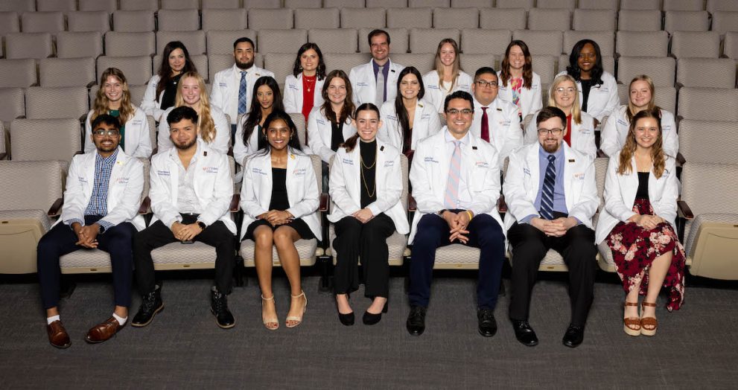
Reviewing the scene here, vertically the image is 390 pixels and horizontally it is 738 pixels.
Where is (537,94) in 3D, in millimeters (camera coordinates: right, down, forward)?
(1184, -704, 4805)

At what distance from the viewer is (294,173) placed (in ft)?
12.2

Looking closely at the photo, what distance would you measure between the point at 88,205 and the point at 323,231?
1278 millimetres

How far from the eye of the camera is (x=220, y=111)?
14.6 ft

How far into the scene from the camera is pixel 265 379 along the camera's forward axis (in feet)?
9.61

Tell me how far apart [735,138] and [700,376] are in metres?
1.93

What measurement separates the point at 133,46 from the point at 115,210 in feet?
8.51

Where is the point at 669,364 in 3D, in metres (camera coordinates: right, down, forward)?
(1.33, 0.75, 3.03)

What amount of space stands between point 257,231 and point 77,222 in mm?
935

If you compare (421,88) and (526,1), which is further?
(526,1)

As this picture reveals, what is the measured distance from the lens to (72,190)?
12.1 ft

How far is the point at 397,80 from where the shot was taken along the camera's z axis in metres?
4.72

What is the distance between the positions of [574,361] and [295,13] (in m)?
4.20

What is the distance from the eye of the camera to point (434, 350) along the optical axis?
3.17 m

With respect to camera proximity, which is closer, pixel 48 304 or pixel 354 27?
pixel 48 304

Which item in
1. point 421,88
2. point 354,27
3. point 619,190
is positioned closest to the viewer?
point 619,190

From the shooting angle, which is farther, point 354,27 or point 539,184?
point 354,27

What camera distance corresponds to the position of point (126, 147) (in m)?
4.34

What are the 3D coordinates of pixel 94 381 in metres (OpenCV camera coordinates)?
(-1.17, 0.80, 2.92)

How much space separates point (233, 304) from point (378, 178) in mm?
1035

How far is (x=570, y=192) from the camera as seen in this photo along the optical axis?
12.0 feet

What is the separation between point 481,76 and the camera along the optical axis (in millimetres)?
4379

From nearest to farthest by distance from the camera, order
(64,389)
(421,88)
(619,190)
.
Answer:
(64,389), (619,190), (421,88)
